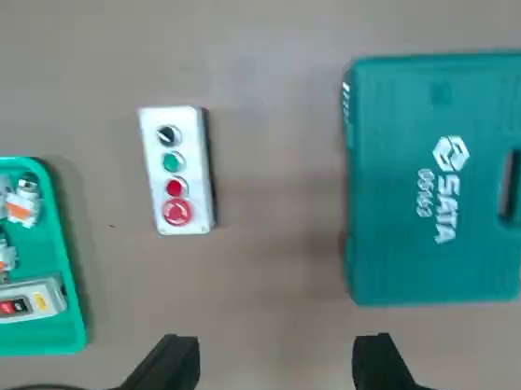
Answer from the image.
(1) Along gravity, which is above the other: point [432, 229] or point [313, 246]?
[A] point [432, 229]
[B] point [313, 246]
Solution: [A] point [432, 229]
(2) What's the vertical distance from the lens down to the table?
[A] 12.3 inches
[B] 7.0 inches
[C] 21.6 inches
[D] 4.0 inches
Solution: [C] 21.6 inches
